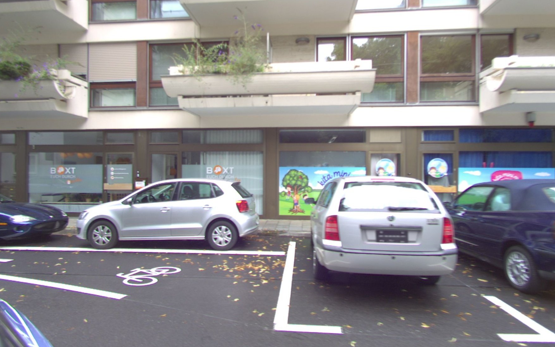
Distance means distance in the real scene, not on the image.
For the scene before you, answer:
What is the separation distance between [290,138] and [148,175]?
17.9 ft

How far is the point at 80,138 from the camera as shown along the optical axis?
12733mm

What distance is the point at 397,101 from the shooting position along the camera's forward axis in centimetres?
934

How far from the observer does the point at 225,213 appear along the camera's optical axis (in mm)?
6152

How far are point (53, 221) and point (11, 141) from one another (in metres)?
7.56

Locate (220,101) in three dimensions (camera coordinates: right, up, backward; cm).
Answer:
(-152, 185, -824)

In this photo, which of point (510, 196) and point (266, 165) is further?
point (266, 165)

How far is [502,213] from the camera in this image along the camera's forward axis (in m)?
4.40

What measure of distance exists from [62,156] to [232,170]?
23.6ft

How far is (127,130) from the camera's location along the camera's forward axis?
10.0 m

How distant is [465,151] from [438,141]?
0.87 metres

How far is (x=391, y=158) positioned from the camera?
9667mm

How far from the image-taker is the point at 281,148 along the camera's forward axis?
9.60 meters

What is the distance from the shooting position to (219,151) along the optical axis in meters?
9.82

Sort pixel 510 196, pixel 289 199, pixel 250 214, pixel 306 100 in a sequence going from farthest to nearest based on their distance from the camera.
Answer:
pixel 289 199 → pixel 306 100 → pixel 250 214 → pixel 510 196

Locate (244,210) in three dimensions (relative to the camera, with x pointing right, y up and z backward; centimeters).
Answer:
(-67, -73, -635)

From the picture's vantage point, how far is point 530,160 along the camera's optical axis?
30.1 ft

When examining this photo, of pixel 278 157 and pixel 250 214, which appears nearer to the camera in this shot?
pixel 250 214

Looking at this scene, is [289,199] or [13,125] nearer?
[289,199]

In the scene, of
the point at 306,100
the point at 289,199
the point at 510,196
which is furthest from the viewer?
the point at 289,199

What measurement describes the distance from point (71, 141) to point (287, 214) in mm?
9298

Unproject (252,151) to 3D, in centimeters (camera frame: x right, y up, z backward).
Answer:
(-78, 66, -973)

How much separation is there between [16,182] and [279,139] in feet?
29.1
